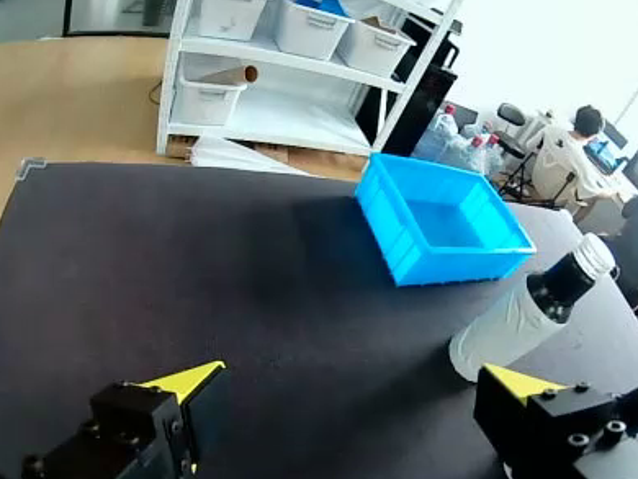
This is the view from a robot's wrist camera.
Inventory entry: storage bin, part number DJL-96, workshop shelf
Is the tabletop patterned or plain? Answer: plain, dark surface
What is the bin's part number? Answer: DJL-96
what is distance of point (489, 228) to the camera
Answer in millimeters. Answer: 503 mm.
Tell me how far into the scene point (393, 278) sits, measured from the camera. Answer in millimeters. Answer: 400 mm.
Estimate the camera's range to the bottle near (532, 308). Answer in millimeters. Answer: 260 mm.
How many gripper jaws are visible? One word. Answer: Two
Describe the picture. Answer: A robot gripper with yellow-tipped jaws is over a dark table holding a blue plastic bin and a white-wrapped bottle, with a white shelf and a seated person in the background.
